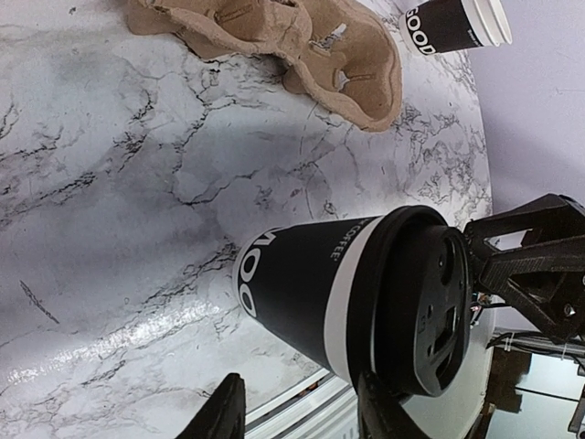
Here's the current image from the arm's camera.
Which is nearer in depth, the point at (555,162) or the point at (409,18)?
The point at (409,18)
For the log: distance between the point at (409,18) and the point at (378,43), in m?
About 0.150m
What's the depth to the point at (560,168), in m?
About 0.463m
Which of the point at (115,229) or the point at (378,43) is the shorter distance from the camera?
The point at (115,229)
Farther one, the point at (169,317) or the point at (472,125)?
The point at (472,125)
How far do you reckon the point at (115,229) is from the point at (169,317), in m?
About 0.058m
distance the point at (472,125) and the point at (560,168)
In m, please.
About 0.230m
